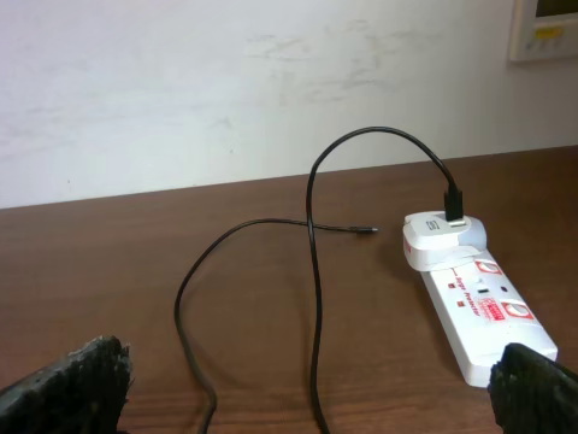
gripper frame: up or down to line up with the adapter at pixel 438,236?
down
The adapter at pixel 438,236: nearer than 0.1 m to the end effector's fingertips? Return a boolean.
false
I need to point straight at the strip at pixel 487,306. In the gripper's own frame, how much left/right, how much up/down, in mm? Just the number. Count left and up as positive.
(-134, -120)
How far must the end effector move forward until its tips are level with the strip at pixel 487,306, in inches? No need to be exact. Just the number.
7
